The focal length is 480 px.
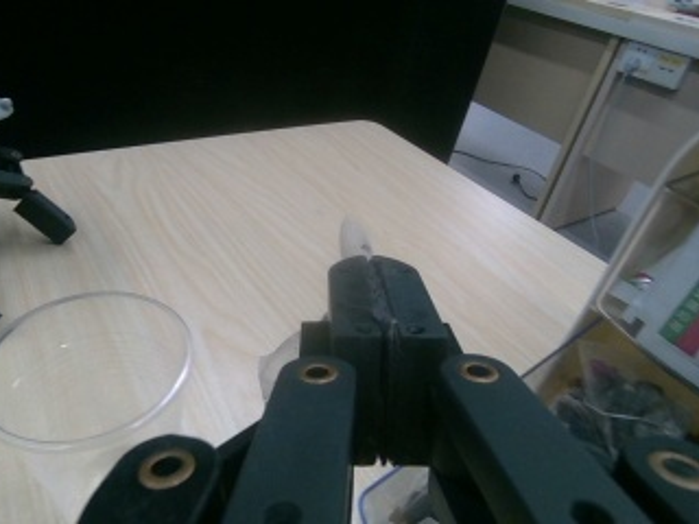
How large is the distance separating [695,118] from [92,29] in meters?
1.47

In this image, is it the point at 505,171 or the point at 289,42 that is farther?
the point at 505,171

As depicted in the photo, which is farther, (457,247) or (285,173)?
(285,173)

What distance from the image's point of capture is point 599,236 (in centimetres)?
181.2

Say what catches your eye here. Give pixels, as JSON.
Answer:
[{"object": "clear plastic cup", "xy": [79, 365]}]

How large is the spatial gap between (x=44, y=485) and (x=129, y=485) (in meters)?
0.21

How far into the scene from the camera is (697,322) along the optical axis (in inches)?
6.70

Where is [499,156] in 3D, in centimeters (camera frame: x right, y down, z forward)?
(68.1, -48.7, 221.5)

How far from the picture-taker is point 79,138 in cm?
77.3

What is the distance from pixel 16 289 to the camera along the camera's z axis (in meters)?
0.31

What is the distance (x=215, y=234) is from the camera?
38.3 centimetres

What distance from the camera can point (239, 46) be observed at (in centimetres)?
85.9

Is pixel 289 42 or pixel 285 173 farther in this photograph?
pixel 289 42

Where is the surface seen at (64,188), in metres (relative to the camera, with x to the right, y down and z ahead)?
(-0.251, -0.065, 0.403)

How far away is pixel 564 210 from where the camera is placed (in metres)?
1.75

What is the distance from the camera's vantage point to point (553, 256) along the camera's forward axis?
437 mm

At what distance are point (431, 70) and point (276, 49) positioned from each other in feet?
1.53

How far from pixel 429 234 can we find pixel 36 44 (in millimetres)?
653
